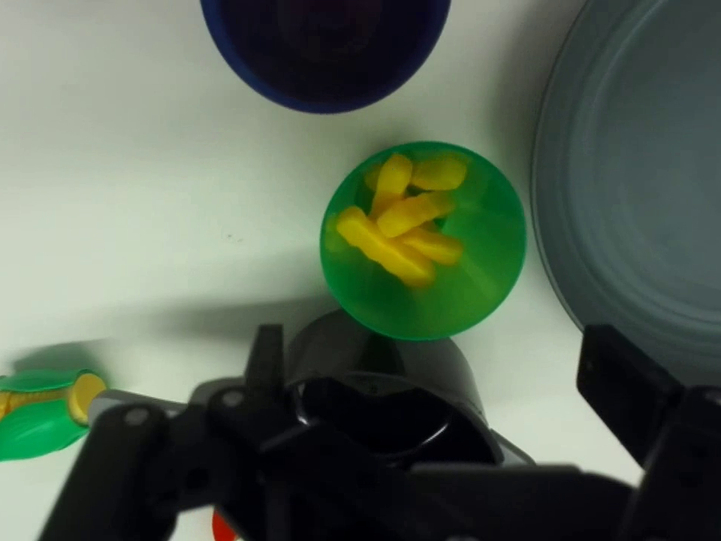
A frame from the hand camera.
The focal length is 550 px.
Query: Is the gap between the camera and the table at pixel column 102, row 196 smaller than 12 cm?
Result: no
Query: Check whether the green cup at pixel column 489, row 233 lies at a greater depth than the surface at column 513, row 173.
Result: no
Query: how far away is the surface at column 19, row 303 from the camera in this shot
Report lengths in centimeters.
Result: about 29.2 cm
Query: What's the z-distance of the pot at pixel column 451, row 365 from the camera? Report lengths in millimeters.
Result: about 257 mm
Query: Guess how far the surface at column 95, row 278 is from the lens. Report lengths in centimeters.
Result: about 28.9 cm
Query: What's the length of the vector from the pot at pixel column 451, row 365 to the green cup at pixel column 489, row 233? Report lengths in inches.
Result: about 2.7 in
